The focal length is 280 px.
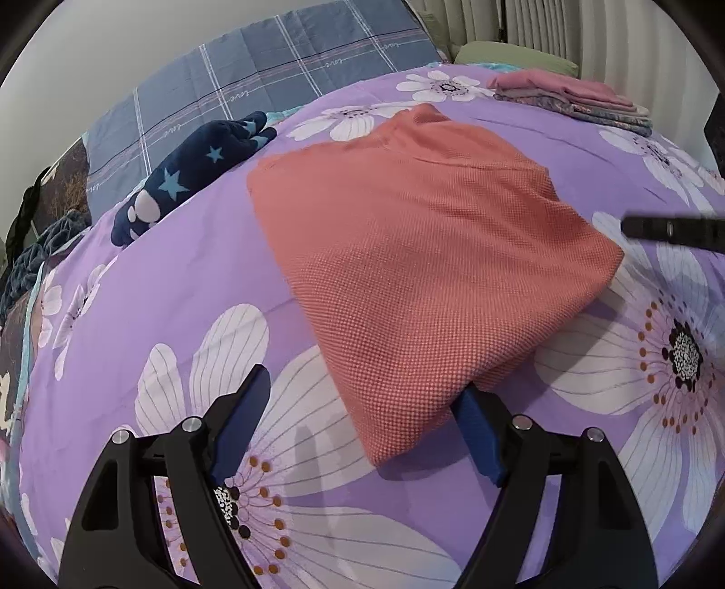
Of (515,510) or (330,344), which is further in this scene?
(330,344)

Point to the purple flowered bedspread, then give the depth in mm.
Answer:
(172,281), 230 mm

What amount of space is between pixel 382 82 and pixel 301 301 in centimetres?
68.7

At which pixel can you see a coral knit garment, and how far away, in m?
[422, 254], 0.144 m

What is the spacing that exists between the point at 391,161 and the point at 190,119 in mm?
874

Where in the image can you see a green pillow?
[517,57]

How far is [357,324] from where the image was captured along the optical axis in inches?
5.03

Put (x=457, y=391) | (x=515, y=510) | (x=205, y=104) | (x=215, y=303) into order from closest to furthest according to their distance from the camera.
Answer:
(x=515, y=510) → (x=457, y=391) → (x=215, y=303) → (x=205, y=104)

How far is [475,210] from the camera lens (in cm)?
15.3

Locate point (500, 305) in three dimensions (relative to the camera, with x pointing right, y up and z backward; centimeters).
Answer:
(6.6, -0.5, -11.9)

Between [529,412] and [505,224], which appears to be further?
[505,224]

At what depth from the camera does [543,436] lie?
0.062 metres

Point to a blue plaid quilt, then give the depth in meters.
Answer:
(272,77), 0.713 meters

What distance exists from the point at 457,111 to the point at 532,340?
0.337 meters

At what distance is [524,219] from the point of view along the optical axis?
14.4 cm

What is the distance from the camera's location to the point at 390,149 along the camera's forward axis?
0.232 meters

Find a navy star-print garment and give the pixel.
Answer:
[190, 172]

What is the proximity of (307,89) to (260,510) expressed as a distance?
105.4 centimetres

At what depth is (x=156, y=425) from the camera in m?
0.142

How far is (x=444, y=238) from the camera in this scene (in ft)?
0.486

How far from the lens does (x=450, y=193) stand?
16.6 centimetres

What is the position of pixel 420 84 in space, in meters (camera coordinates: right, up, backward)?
(0.150, 0.517, -0.532)
